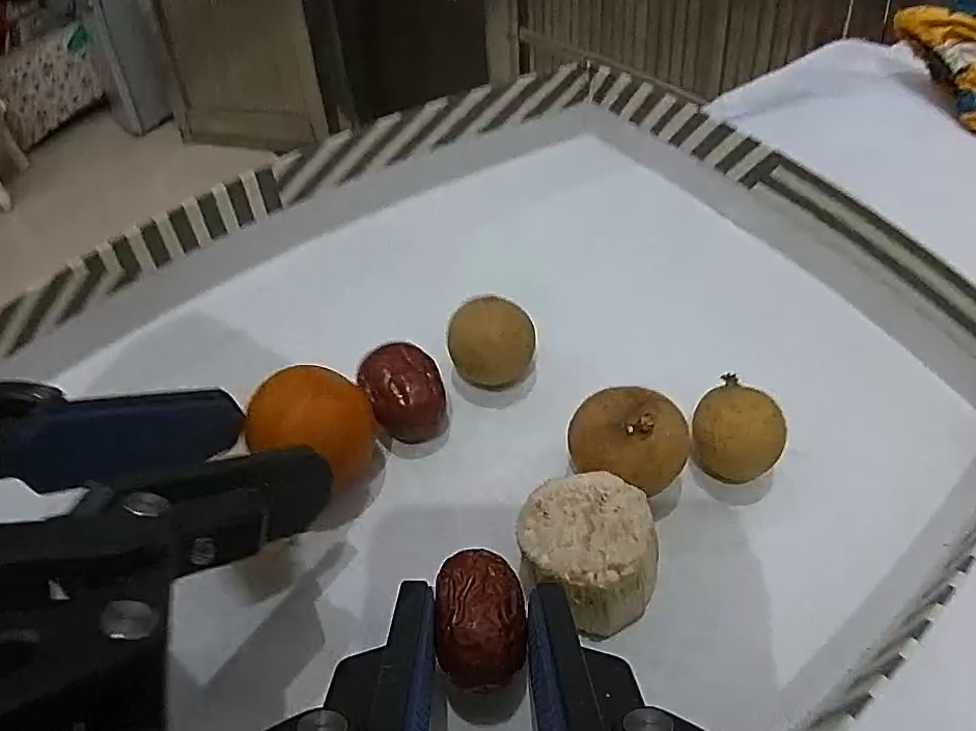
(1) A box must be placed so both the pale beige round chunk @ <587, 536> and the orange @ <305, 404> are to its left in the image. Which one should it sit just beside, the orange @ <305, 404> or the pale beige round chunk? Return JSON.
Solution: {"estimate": "the pale beige round chunk"}
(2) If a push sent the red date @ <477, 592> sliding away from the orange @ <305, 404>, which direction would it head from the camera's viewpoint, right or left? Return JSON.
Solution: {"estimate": "right"}
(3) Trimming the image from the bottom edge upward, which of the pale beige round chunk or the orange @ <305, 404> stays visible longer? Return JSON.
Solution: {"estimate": "the orange"}
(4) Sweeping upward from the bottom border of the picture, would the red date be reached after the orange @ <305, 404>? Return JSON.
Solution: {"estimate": "no"}
